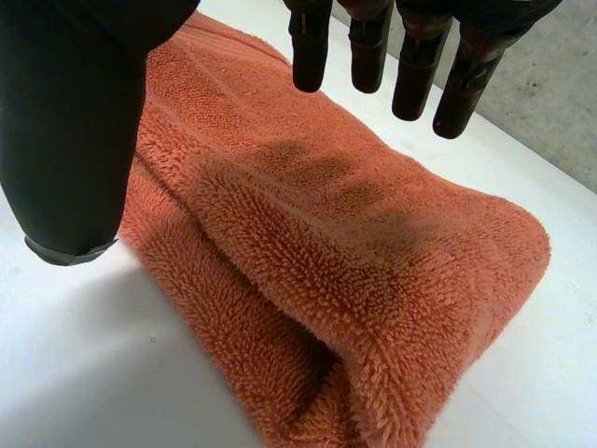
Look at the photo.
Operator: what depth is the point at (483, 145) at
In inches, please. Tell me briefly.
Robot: From where the picture was taken, the point at (483, 145) is about 18.6in away.
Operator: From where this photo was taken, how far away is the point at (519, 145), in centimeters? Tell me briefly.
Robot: From where the picture was taken, the point at (519, 145) is about 57.2cm away.
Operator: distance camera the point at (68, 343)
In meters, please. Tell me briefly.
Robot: Along the camera's viewing axis, the point at (68, 343) is 0.113m out.
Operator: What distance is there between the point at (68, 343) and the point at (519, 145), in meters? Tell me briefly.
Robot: The point at (68, 343) and the point at (519, 145) are 0.642m apart.
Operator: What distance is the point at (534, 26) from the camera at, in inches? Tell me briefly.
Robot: The depth of the point at (534, 26) is 21.3in.
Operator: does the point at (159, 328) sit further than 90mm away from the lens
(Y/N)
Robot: Y
